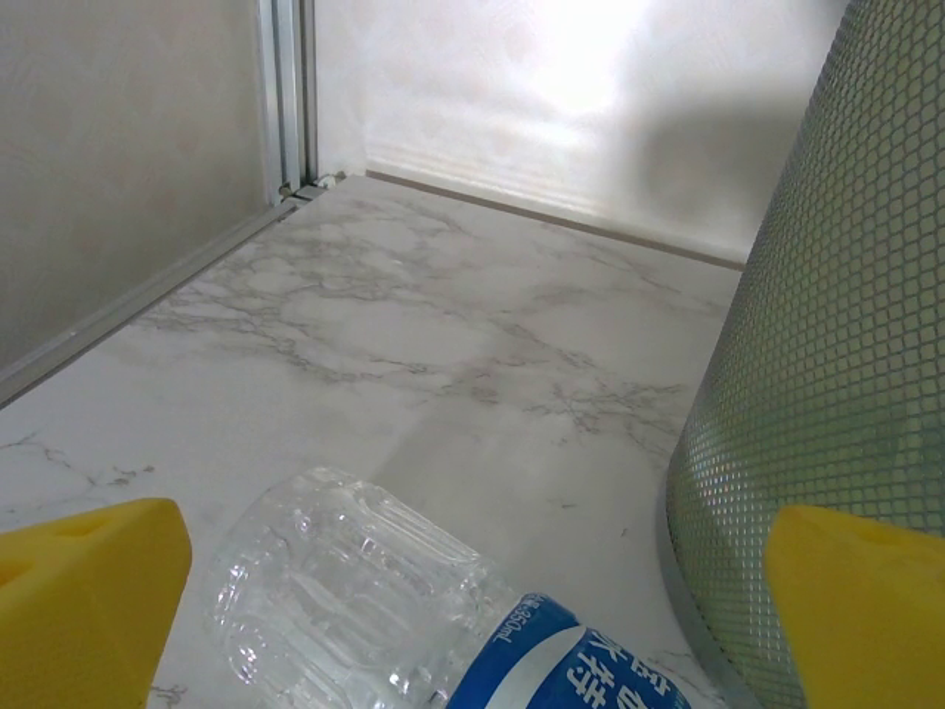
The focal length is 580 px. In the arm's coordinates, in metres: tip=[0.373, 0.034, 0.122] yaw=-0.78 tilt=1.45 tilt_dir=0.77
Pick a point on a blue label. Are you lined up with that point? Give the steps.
Blue label: at (542, 660)
Going straight down, the gripper lands at: (442, 680)
Error right in the image ~ 0.022 m
Error up in the image ~ 0.005 m
Image right, in the arm's axes = (cos(yaw), sin(yaw)) = (cos(-0.78), sin(-0.78)) = (0.711, -0.703)
Image up, in the arm's axes = (-sin(yaw), cos(yaw)) = (0.703, 0.711)
Move = error right * image right + error up * image up = 0.022 * (0.711, -0.703) + 0.005 * (0.703, 0.711) = (0.019, -0.012) m
New position = tip + move = (0.373, 0.034) + (0.019, -0.012) = (0.392, 0.022) m
Distance to move = sqrt(0.019**2 + (-0.012)**2) = 0.022 m
Lined up (within 0.02 m)? 0.022 >= 0.02, so no
